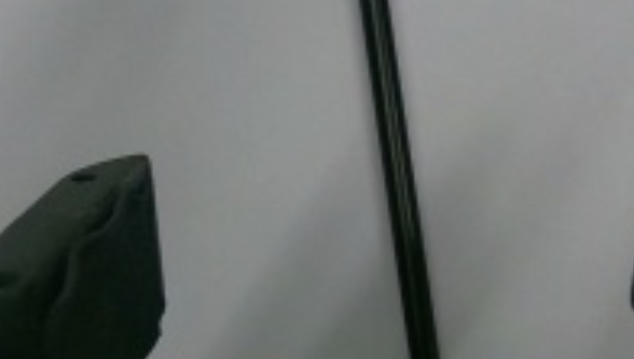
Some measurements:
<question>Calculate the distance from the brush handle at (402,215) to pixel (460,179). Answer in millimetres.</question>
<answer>14 mm</answer>
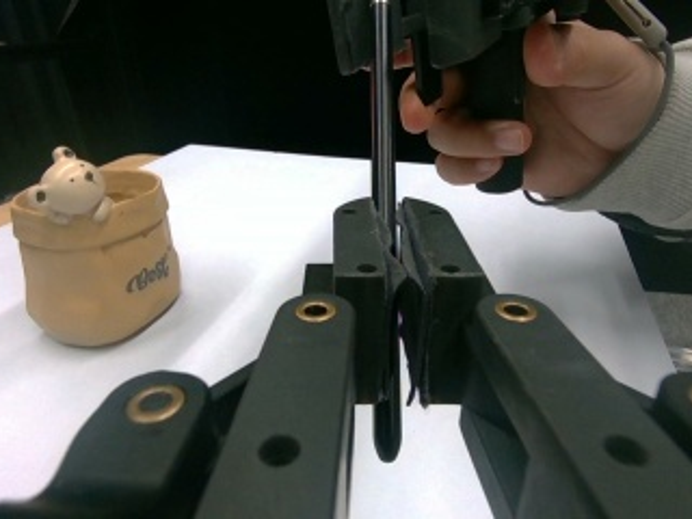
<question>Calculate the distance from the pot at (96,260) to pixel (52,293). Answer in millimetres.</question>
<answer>30 mm</answer>
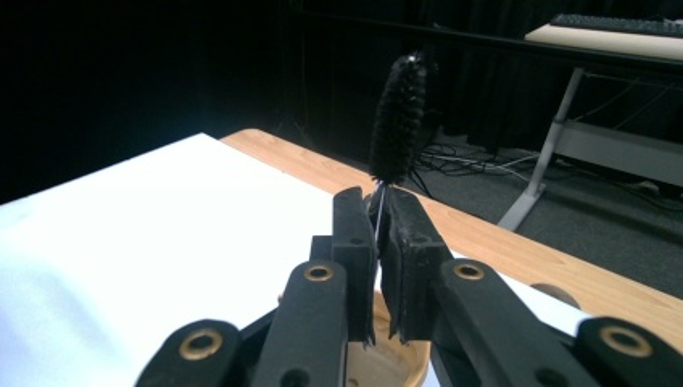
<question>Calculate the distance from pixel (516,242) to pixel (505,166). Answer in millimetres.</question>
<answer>1641 mm</answer>
